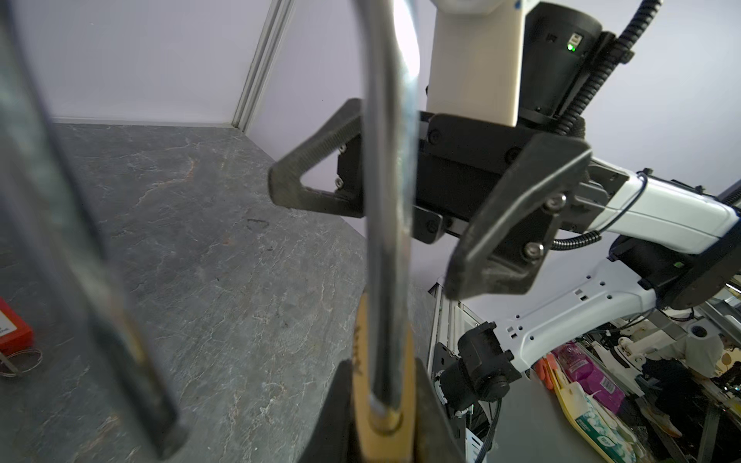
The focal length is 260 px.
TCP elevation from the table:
0.254m.
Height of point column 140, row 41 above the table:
0.128m.
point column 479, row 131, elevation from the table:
0.336m.
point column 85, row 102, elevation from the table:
0.016m.
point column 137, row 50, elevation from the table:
0.113m.
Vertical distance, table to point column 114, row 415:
0.000m.
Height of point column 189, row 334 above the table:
0.000m.
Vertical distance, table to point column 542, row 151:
0.343m.
